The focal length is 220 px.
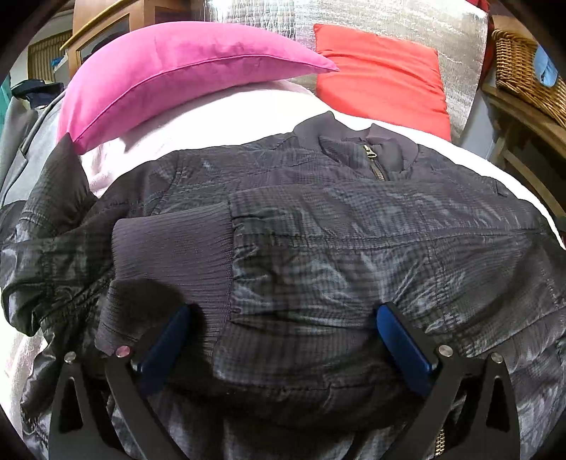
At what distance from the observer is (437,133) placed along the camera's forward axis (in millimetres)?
376

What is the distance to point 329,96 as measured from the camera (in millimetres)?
387

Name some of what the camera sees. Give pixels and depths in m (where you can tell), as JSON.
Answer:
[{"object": "red cushion", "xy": [382, 74], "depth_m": 0.359}, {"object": "dark jacket", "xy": [353, 247]}, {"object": "white bed", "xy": [219, 121], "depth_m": 0.224}, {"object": "pink pillow", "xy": [169, 67]}]

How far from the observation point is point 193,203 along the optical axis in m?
0.135

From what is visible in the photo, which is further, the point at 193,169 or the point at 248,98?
the point at 248,98

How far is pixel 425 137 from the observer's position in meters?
0.305

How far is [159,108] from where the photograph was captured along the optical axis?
18.9 centimetres

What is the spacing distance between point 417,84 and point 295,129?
1.429 ft

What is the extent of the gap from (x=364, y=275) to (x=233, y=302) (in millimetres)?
62

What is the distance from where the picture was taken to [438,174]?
172 millimetres

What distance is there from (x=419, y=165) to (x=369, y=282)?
6.60 inches

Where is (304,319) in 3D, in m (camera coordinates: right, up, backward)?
(0.009, -0.033, -0.090)

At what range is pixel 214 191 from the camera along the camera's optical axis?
0.474ft

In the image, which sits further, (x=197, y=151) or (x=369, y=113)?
(x=369, y=113)

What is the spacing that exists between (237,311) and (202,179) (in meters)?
0.111

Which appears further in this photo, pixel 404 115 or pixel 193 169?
pixel 404 115

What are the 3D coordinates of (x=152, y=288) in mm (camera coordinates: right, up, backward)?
(-64, -23, -91)

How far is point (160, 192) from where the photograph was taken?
141 mm
